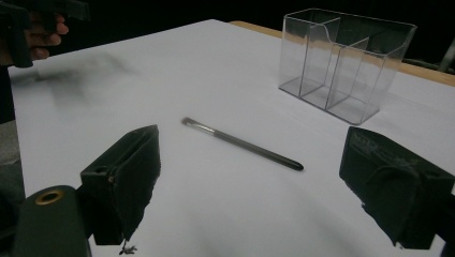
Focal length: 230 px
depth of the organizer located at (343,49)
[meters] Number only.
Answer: 0.242
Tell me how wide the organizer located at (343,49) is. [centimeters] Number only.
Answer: 13.2
